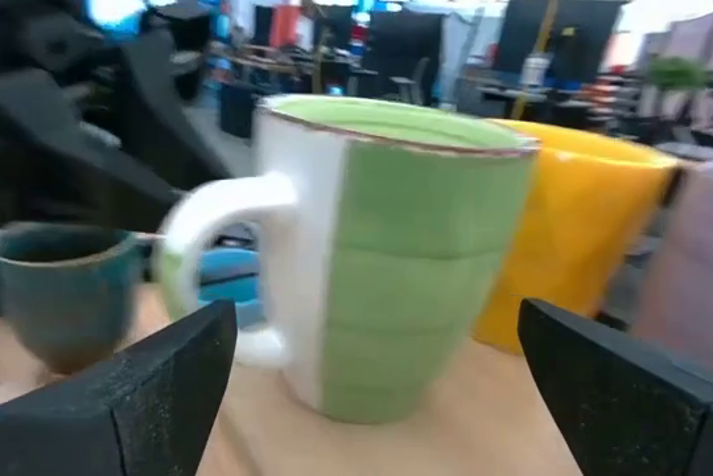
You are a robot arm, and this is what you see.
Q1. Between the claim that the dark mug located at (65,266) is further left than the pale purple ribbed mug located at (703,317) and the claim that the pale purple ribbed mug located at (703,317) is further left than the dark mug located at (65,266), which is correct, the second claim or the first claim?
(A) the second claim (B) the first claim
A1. B

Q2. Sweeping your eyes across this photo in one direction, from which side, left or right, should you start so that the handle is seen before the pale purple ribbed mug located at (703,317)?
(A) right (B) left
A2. B

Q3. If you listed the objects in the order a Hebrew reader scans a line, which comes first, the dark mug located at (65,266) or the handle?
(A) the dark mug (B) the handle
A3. B

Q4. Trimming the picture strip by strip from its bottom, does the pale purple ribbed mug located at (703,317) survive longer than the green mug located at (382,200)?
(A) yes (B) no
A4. B

